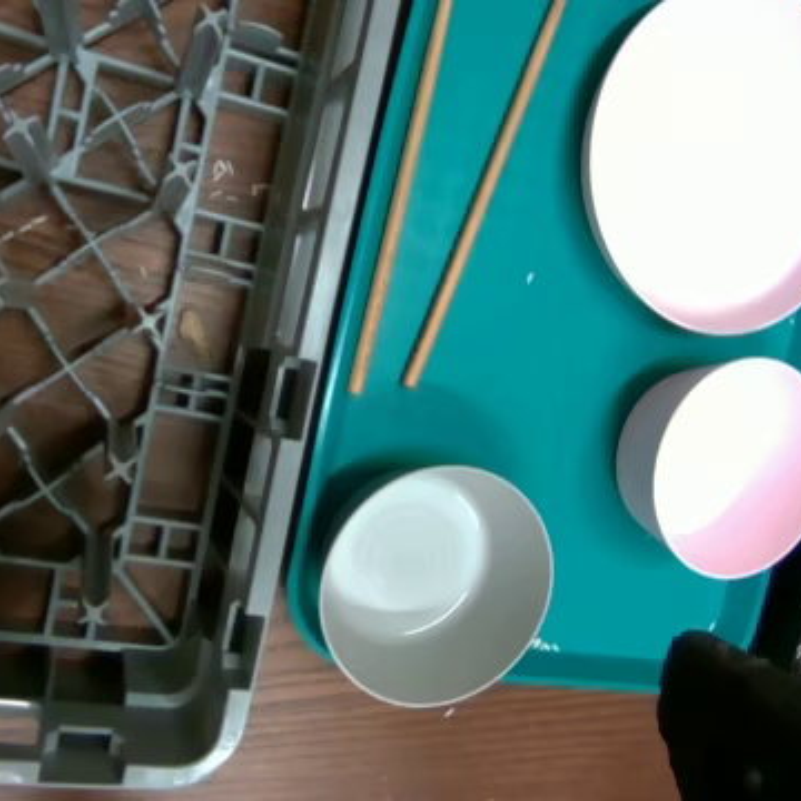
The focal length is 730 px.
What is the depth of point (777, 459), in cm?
41.4
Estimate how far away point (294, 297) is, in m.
0.269
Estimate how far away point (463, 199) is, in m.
0.369
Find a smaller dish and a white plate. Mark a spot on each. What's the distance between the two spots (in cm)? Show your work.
Smaller dish: pixel (437, 577), depth ≈ 39.0 cm
White plate: pixel (728, 125), depth ≈ 39.9 cm
Difference in the image plane ≈ 29.8 cm
Depth difference = 39.9 − 39.0 = 0.9 cm
Total distance = √(difference in the image plane² + depth difference²) = √(29.8² + 0.9²) = 29.8 cm
